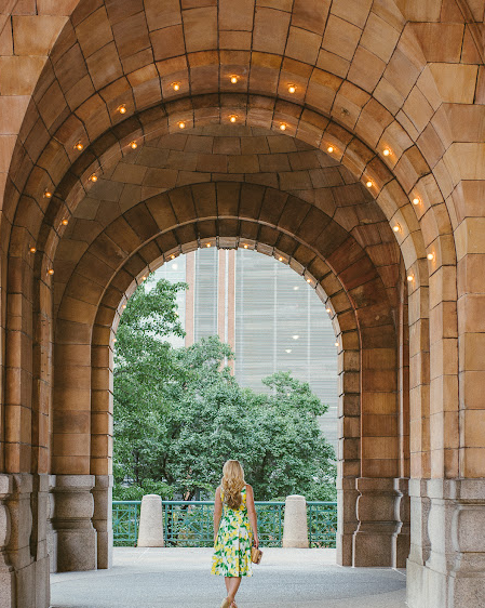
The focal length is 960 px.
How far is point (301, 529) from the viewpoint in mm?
20071

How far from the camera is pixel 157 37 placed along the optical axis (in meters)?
10.4

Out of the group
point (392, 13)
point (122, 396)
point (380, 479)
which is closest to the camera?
point (392, 13)

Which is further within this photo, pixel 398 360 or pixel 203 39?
pixel 398 360

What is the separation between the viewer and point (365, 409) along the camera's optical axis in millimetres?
16093

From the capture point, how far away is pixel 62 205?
37.2ft

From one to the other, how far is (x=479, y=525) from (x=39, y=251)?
18.3ft

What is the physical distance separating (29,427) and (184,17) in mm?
4597

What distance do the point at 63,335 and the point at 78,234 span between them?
171 centimetres

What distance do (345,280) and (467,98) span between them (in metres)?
7.14

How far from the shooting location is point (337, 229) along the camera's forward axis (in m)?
16.4

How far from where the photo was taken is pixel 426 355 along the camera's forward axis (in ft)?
35.4

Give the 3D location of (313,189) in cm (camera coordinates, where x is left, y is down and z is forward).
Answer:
(-122, -194, 1647)

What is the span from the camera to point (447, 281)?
9920mm

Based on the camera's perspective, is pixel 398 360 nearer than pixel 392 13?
No

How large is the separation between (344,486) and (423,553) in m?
5.98

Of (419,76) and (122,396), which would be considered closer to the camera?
(419,76)

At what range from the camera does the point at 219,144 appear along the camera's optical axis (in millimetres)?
16444

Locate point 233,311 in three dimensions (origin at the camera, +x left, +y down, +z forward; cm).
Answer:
(43, 35, 4759)

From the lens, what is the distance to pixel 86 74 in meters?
10.3

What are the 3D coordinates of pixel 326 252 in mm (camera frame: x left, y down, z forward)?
(-1431, -871, 16396)

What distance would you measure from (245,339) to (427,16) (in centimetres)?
3860

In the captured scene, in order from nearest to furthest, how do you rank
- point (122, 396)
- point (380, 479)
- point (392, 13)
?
point (392, 13)
point (380, 479)
point (122, 396)
